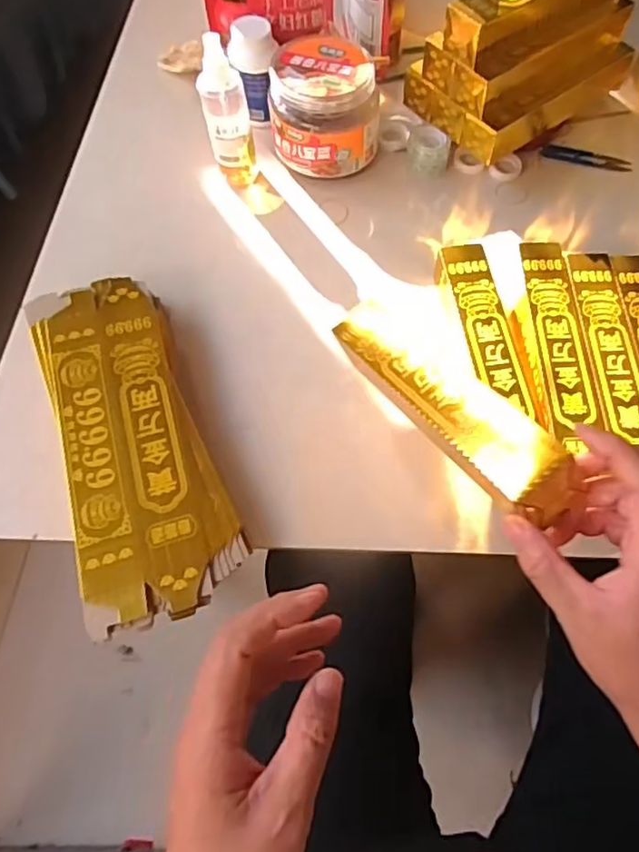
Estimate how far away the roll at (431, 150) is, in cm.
67.3
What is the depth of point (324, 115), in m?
0.590
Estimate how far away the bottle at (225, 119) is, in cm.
59.2
